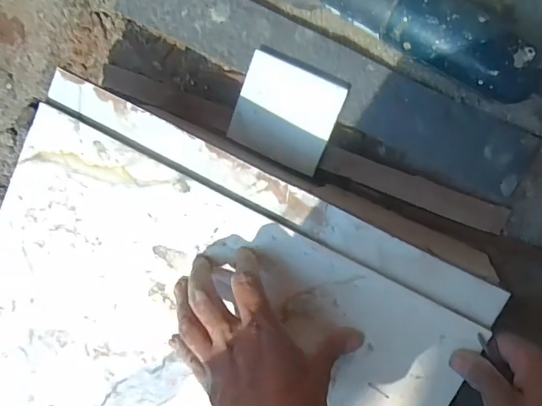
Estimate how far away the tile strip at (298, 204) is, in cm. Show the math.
Endpoints: (52, 75), (503, 306)
Physical size: about 40.2 cm
Size in pixels = sqrt((503 - 52)^2 + (306 - 75)^2) = 507 px
Focal length: about 490 px
Depth = focal length * physical size / size in pixels = 490 * 40.2 / 507 = 38.9 cm
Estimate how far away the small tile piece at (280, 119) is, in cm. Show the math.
Endpoints: (240, 91), (332, 131)
Physical size: about 9.0 cm
Size in pixels = sqrt((332 - 240)^2 + (131 - 91)^2) = 100 px
Depth = focal length * physical size / size in pixels = 490 * 9.0 / 100 = 44.1 cm
